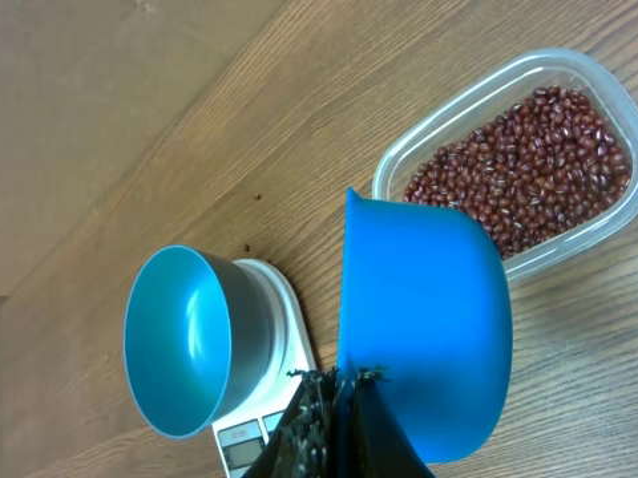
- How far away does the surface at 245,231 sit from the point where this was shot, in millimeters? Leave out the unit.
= 497
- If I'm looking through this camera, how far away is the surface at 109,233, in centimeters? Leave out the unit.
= 70.8
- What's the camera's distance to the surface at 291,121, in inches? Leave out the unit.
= 18.4
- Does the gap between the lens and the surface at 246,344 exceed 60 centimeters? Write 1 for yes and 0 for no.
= 0
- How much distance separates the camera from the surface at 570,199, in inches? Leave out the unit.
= 9.5
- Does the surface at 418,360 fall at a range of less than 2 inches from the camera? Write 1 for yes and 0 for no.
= 0
